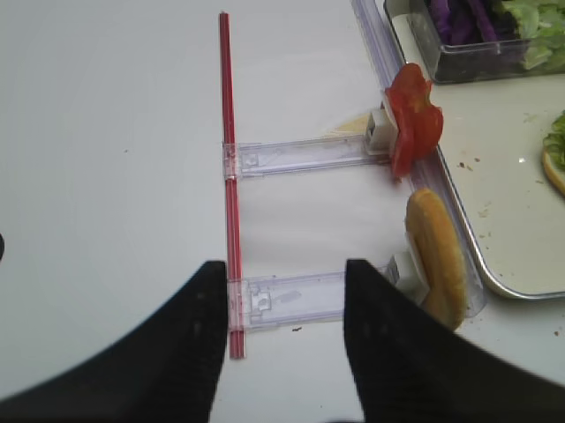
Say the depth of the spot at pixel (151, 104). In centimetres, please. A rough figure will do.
It's roughly 45 cm from the lens.
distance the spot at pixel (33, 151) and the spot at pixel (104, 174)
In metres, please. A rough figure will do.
approx 0.08 m
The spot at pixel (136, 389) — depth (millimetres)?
60 mm from the camera.
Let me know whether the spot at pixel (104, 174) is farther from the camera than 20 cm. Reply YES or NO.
YES
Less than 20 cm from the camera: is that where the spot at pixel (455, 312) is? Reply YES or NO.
NO
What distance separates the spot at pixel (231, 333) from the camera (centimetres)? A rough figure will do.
Close to 32 cm.
